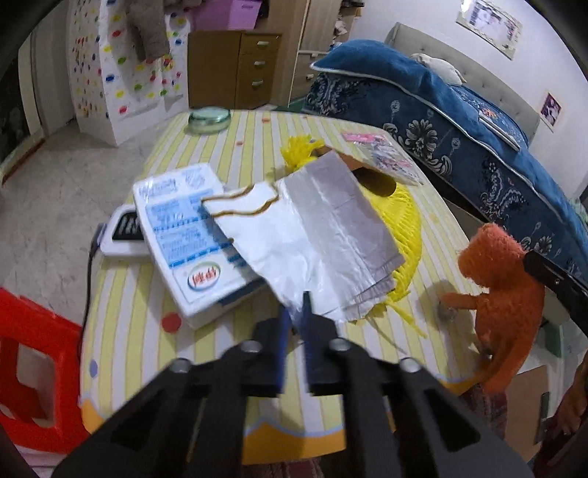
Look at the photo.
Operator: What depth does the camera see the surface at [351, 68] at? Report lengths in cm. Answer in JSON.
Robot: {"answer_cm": 39.3}
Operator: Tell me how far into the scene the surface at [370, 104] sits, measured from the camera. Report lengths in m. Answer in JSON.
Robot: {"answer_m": 0.481}
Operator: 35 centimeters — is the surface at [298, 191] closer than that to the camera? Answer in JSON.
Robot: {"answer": true}
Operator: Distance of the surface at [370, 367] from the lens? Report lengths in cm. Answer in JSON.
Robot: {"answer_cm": 6.6}
